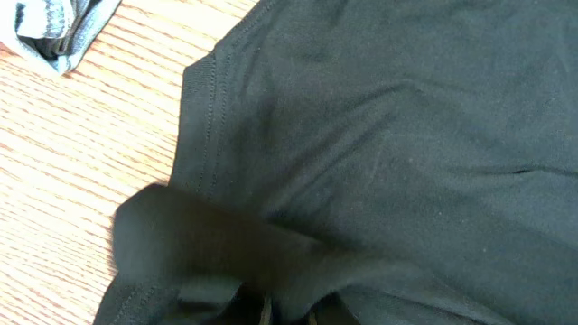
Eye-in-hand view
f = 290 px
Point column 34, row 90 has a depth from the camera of 7.1 inches.
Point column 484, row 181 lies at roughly 6.9 inches from the camera.
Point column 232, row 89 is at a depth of 7.1 inches.
